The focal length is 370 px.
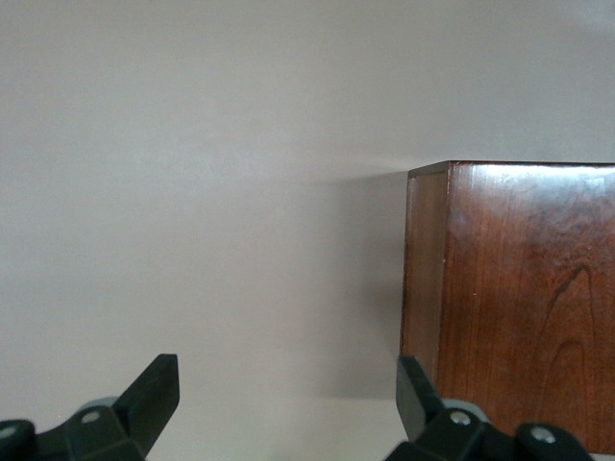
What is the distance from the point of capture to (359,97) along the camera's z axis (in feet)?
2.008

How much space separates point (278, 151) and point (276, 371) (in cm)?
38.9

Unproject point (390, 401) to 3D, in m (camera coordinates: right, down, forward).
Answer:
(0.144, 0.301, 0.666)

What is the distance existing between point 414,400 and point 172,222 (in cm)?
59.9

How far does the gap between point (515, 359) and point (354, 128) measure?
0.409 m

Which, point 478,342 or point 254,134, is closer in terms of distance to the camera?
point 478,342

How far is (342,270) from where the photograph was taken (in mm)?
644

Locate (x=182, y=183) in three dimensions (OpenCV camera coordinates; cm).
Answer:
(-22.2, -8.8, 64.1)

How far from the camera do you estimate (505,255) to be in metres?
0.420

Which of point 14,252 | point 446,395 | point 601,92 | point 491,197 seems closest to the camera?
point 491,197

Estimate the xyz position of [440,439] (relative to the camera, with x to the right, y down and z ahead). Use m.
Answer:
(0.035, 0.055, 0.098)

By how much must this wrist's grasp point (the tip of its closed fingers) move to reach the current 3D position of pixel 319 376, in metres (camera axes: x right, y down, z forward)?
(0.026, 0.191, 0.503)

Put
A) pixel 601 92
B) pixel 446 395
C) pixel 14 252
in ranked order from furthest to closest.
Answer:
1. pixel 14 252
2. pixel 601 92
3. pixel 446 395

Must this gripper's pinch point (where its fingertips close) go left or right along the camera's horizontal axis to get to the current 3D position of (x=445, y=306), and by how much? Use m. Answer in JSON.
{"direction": "right", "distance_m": 0.166}

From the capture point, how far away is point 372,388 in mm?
665

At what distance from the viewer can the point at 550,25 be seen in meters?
0.587

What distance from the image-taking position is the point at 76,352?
683 millimetres

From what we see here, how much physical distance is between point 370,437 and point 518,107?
62.7 centimetres

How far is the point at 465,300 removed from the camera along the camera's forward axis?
0.427 meters

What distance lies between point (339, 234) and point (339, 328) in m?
0.167

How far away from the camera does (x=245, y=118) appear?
0.624 meters

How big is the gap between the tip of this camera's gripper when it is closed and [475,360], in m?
0.349

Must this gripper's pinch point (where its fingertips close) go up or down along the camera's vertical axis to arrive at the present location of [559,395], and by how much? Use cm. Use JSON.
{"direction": "down", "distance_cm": 12.7}

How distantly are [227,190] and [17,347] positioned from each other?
495 millimetres

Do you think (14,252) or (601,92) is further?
(14,252)

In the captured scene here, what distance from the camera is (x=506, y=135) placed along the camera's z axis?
0.608 meters

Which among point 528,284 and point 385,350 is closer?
point 528,284
